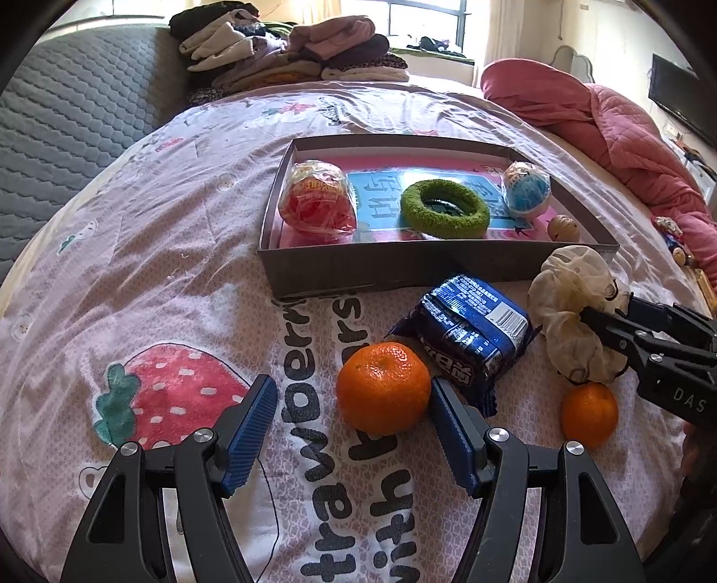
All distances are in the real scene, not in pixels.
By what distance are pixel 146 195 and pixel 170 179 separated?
4.2 cm

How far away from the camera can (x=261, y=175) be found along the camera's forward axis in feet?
0.90

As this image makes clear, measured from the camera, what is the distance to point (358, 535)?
0.283 ft

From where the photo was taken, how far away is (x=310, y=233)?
0.569ft

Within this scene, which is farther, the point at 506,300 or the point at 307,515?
the point at 506,300

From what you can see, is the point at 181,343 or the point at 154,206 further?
the point at 154,206

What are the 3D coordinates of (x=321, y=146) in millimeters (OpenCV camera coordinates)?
(-40, -196, 295)

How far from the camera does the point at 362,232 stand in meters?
0.20

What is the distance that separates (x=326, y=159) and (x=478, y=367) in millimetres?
289

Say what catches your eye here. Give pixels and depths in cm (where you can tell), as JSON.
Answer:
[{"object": "blue snack packet", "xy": [474, 333], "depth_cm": 11.4}, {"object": "smaller orange", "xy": [589, 414]}, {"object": "green fuzzy ring", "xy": [442, 209]}, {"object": "red wrapped ball", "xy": [316, 204], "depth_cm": 16.5}, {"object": "larger orange", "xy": [383, 389], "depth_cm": 10.0}]

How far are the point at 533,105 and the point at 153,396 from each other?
1.03 meters

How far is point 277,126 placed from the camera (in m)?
0.39

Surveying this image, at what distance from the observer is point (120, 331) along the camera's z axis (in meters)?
0.14

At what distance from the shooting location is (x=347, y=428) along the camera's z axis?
0.12 meters

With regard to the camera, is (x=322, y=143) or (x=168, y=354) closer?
(x=168, y=354)

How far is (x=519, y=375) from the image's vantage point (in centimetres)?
12.9

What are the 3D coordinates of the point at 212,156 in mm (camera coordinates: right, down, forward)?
(-208, -221, 323)

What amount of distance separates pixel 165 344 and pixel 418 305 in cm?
14.6
